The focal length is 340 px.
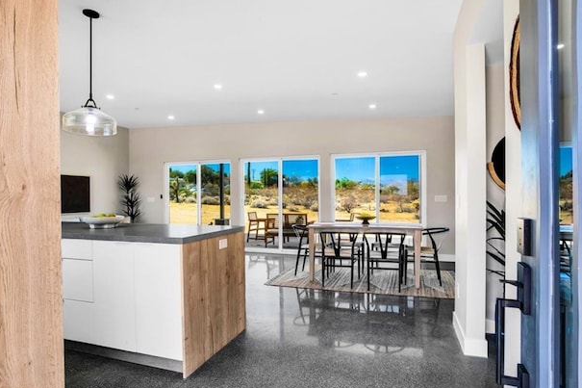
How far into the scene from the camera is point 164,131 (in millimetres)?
7992

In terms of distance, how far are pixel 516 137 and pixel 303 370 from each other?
1.99 m

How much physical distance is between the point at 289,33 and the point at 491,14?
68.9 inches

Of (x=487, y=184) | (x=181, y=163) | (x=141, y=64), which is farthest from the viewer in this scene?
(x=181, y=163)

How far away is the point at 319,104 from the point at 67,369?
4879mm

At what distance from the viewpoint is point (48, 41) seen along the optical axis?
1108 millimetres

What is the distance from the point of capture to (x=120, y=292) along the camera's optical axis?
2463mm

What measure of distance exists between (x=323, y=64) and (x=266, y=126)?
347 centimetres

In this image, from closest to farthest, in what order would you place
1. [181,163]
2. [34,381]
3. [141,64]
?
1. [34,381]
2. [141,64]
3. [181,163]

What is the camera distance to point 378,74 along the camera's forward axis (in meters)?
4.44

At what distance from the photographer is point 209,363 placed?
8.26 ft

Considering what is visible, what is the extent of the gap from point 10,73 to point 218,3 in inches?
85.7

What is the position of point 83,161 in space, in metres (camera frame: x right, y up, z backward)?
(-4.24, 0.67, -6.92)

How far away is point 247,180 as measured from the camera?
763cm

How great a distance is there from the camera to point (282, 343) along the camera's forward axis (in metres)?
2.85

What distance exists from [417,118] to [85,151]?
673cm

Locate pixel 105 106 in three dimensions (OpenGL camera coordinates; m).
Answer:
(-3.25, 1.53, -5.95)

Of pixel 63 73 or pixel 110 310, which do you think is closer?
pixel 110 310

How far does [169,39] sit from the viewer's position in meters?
3.43

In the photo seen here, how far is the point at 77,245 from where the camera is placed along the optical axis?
2.58m

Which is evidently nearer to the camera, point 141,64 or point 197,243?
point 197,243

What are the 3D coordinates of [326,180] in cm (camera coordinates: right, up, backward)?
(74, 28, -715)

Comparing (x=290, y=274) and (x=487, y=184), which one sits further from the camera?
(x=290, y=274)
